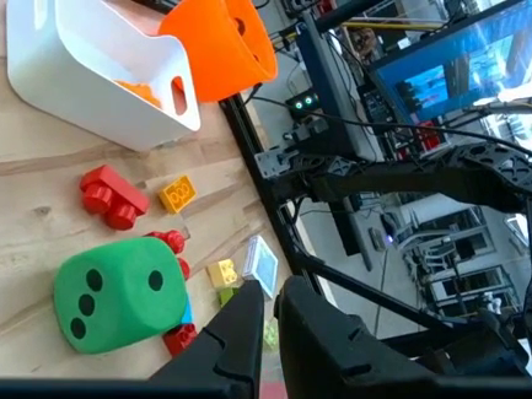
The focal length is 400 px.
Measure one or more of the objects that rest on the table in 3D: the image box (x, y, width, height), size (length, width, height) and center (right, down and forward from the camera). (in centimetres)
green block: [54, 237, 133, 117], [7.5, 7.1, 7.8], [-12.3, 8.0, 31.6] cm
red toy brick: [80, 166, 69, 64], [6.4, 3.4, 3.1], [-15.4, 0.2, 38.2] cm

